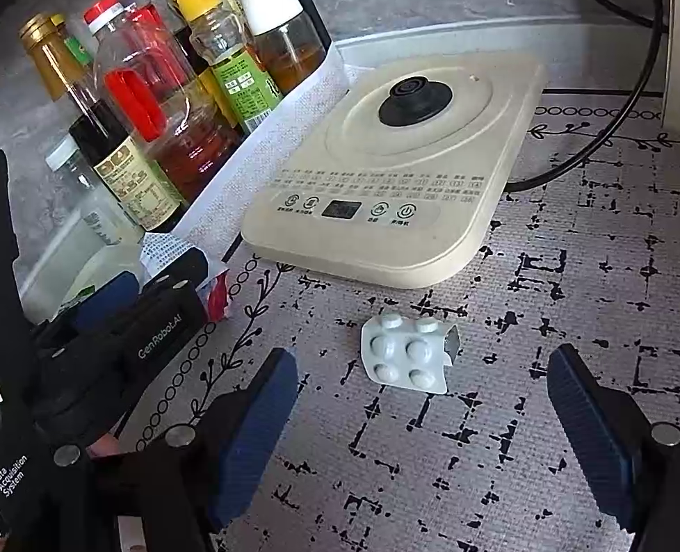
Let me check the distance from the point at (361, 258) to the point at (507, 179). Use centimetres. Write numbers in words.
ten centimetres
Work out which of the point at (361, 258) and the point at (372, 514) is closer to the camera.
the point at (372, 514)
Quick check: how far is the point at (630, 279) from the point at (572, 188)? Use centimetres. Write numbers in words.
seven centimetres
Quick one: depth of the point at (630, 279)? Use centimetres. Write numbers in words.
seventeen centimetres
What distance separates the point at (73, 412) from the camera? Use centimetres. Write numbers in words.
eleven centimetres
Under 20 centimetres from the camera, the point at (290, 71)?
no
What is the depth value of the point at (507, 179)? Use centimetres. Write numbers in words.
twenty-two centimetres
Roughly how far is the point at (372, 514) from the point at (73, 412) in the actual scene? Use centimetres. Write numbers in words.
twelve centimetres
